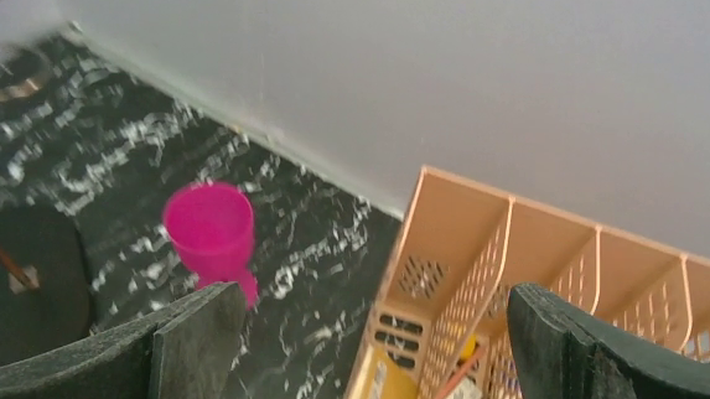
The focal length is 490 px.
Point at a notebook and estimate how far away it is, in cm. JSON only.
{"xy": [384, 395], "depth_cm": 52.2}
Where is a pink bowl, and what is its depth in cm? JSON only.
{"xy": [207, 218], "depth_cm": 52.2}
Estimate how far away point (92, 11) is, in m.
0.769
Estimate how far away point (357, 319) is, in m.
0.628
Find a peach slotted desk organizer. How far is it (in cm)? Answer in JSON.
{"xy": [472, 241], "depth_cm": 48.1}
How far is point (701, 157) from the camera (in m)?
0.497
